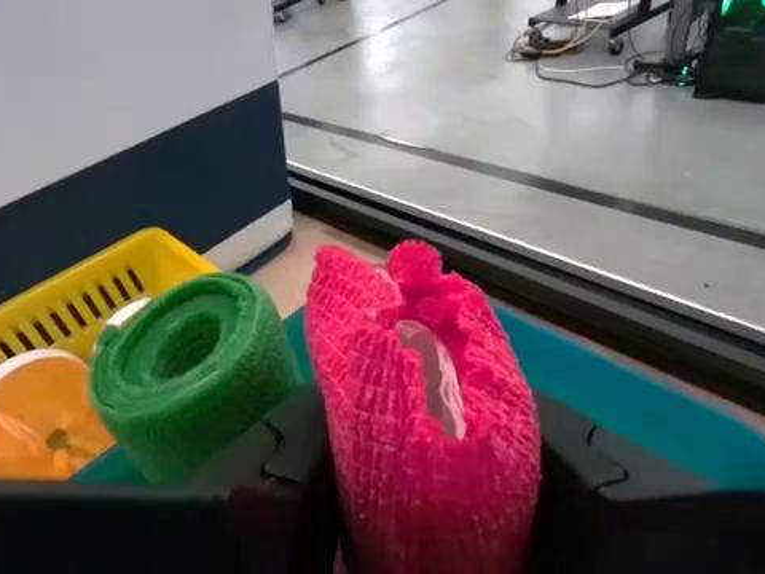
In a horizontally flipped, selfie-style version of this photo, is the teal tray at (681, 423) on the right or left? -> Left.
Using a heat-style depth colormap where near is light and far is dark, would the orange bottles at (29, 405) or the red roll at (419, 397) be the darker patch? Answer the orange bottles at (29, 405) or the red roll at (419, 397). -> The orange bottles.
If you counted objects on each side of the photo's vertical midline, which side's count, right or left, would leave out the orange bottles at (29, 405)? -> Right.
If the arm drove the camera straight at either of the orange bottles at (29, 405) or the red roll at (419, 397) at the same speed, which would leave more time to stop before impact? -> The orange bottles.
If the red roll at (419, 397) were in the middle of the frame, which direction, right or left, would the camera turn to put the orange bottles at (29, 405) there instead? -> Left.
